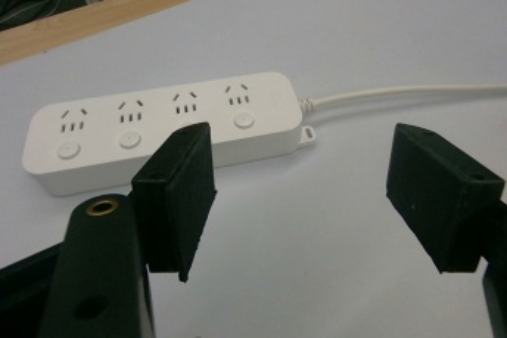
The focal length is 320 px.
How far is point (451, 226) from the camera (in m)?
0.081
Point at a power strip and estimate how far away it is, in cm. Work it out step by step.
Pixel: (95, 136)
Endpoints: (24, 155), (299, 109)
Size in the image = √((299 − 24)² + (155 − 109)²) = 279 px
True size ≈ 20.0 cm
Depth = focal length × true size ÷ size in the image = 320 × 20.0 ÷ 279 = 22.9 cm
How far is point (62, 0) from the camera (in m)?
1.699
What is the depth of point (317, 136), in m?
0.278
